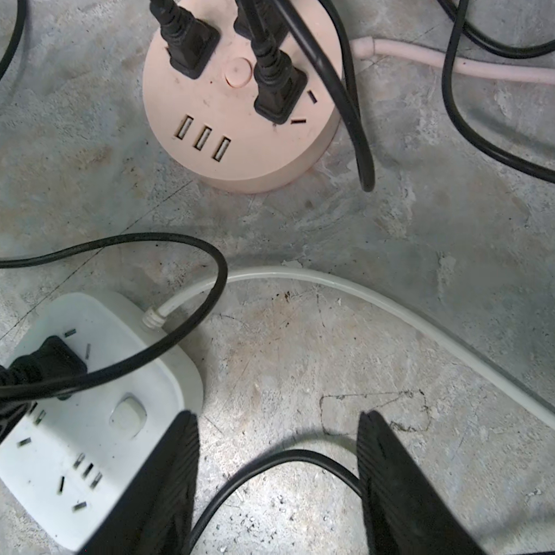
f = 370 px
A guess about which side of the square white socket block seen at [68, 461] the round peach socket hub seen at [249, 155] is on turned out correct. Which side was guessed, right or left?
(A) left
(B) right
B
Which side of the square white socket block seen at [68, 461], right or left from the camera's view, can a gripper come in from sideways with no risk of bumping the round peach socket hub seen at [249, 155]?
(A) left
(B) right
A
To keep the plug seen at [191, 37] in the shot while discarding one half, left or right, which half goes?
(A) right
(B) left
A
